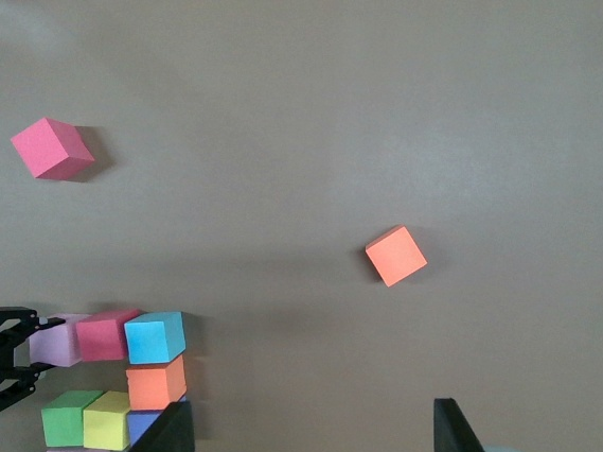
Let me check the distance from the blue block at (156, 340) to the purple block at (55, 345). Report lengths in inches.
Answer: 5.4 in
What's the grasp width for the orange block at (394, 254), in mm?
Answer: 62 mm
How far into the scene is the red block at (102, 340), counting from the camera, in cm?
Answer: 57.7 cm
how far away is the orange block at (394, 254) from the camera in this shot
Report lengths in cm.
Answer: 55.0 cm
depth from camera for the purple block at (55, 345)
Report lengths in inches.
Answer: 22.4 in
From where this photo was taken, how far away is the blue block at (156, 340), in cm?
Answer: 57.9 cm
